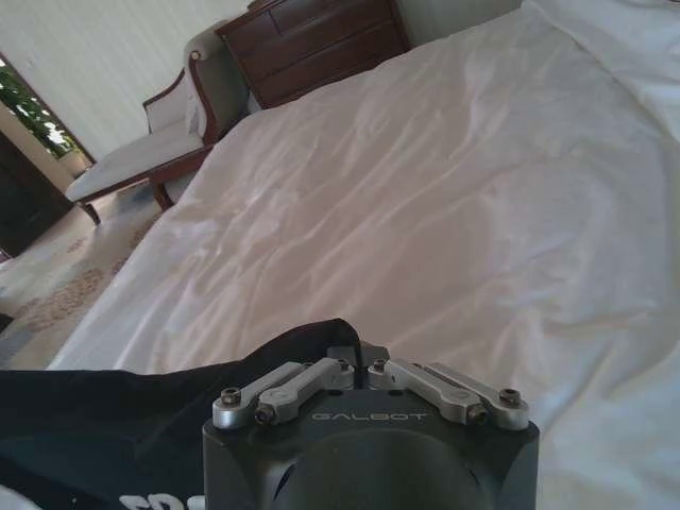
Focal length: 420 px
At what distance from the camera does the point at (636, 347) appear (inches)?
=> 14.5
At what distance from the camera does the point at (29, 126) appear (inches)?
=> 185.0
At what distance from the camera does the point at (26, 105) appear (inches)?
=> 187.9
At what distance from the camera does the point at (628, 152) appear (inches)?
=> 22.1
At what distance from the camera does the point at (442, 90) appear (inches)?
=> 38.6
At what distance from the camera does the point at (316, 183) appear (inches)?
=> 34.9
